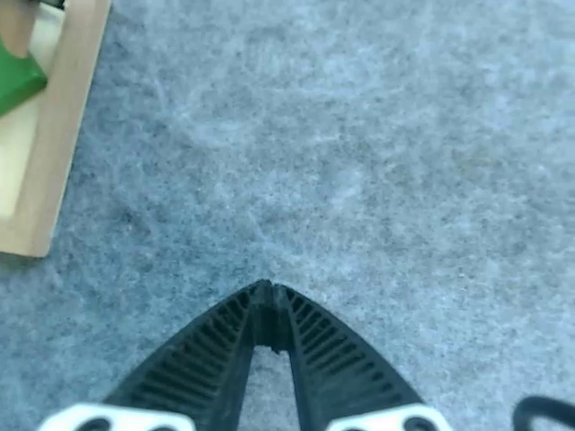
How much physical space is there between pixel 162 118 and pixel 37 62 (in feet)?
0.156

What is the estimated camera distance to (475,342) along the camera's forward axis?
0.420 ft

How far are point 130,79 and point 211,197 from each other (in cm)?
5.2

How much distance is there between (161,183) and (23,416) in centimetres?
8.7

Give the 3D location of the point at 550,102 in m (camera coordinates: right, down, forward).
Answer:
(0.083, -0.037, 0.134)

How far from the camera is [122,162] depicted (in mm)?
140

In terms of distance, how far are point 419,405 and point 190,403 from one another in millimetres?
46

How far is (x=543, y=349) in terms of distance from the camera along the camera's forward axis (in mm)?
127

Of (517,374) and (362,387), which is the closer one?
(362,387)

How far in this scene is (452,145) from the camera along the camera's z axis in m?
0.134

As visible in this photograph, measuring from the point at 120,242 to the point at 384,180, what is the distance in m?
0.090

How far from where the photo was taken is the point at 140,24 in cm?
14.6

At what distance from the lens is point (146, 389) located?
0.083m

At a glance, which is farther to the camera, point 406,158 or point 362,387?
point 406,158

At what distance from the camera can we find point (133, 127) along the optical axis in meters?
0.141

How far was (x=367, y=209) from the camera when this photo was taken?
0.134 meters

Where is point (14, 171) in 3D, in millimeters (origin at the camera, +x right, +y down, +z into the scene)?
(-96, -15, 138)

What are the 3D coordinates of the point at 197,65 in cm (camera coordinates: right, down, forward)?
(-3.5, -5.3, 14.2)

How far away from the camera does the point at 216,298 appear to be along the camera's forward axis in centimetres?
13.3

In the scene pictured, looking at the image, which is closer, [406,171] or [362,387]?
[362,387]

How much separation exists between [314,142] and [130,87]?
0.068 m
